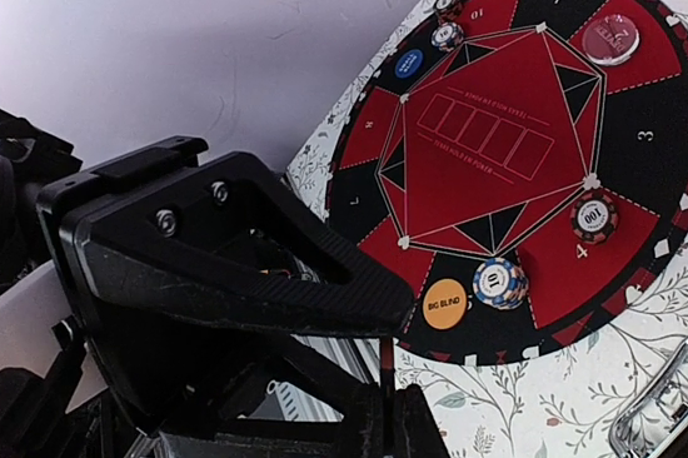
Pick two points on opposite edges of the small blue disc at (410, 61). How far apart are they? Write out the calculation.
True size: about 4.8 cm
Opposite edges: (396, 76), (420, 52)
Apparent size = sqrt((420 - 396)^2 + (76 - 52)^2) = 34 px
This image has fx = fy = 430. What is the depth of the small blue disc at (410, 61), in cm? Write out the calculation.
Distance from the camera = focal length * true size / apparent size = 430 * 4.8 / 34 = 60.7 cm
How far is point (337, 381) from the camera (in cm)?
13.2
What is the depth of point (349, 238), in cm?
52.2
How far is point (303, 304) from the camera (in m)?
0.088
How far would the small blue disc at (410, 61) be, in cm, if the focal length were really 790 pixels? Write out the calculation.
Distance from the camera = focal length * true size / apparent size = 790 * 4.8 / 34 = 111.5 cm
